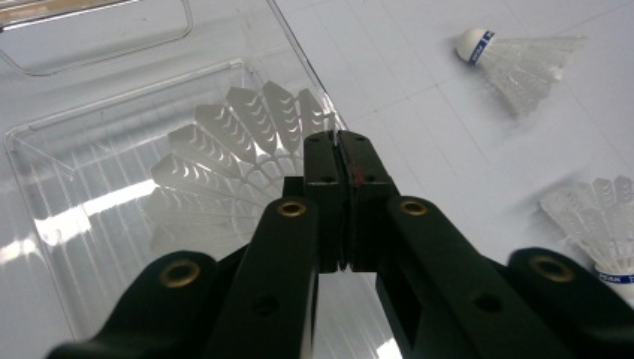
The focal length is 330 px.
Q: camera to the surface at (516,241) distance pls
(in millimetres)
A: 230 millimetres
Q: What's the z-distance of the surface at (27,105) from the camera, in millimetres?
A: 193 millimetres
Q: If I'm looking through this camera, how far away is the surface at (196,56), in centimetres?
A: 22.5 centimetres
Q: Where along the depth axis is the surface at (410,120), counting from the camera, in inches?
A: 9.6 inches
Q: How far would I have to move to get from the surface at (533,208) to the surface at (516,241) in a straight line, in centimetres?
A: 3.2 centimetres
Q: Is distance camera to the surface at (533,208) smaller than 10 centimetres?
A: No
